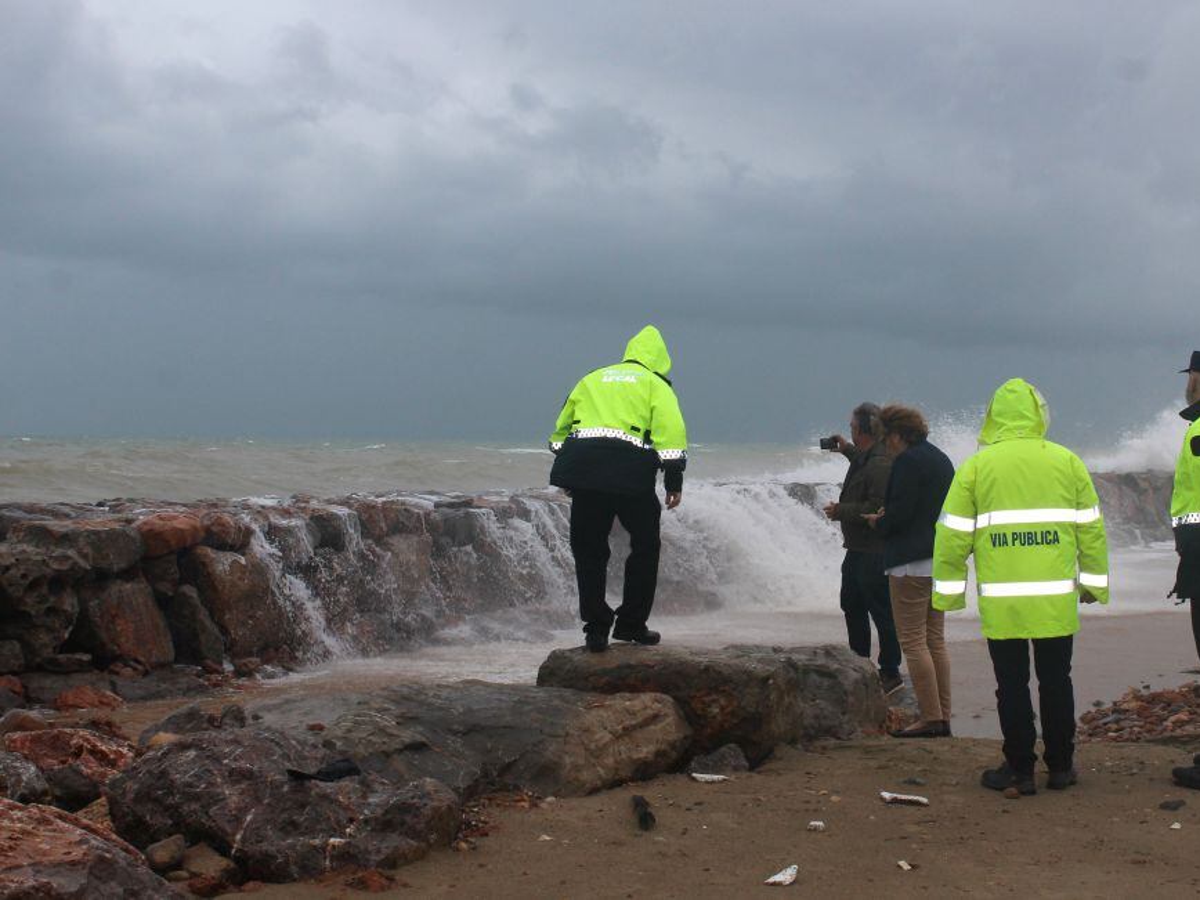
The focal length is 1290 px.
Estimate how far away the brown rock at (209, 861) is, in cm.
423.4
